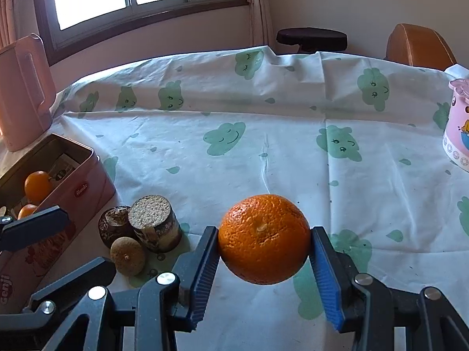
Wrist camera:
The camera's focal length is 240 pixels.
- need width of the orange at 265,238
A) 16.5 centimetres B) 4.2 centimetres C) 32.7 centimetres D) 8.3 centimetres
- B
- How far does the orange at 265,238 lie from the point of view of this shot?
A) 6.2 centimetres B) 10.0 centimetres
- B
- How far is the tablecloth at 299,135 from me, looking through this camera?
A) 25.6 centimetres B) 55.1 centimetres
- A
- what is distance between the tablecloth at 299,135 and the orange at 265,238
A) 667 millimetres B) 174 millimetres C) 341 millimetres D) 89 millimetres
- B
